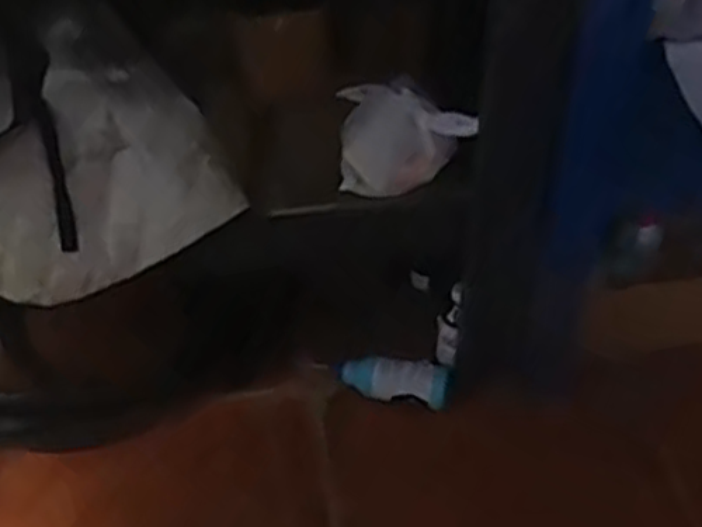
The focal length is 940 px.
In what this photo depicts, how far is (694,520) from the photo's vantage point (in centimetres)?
128.7

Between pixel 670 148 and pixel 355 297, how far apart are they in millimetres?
527

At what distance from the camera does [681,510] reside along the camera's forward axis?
1285 mm

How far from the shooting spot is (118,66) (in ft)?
3.675

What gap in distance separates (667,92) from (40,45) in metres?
0.810

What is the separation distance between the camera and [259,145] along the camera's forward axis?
1.285 metres

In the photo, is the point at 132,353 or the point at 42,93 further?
the point at 132,353

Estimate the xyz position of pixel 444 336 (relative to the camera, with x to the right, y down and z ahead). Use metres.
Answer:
(0.141, 0.110, 1.407)

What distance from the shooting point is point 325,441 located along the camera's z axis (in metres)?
1.369

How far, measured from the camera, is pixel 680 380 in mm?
1455

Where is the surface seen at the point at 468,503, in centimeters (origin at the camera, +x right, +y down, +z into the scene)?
(16.4, 33.6, 130.7)

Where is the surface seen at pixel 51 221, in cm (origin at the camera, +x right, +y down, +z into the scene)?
(-34.6, -4.9, 109.8)

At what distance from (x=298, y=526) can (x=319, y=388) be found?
0.755 ft

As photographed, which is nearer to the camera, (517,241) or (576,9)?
(576,9)

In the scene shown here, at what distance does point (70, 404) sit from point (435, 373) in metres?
0.600

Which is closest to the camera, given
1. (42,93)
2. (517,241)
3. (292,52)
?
(42,93)

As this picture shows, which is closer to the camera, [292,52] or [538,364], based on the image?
[292,52]

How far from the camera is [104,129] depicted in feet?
3.630

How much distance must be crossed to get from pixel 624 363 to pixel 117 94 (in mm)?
857

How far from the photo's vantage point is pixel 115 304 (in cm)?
148.2

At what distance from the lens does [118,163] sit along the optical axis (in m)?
1.104

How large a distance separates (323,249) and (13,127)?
515mm

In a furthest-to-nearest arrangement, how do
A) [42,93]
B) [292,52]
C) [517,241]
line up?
[517,241], [292,52], [42,93]
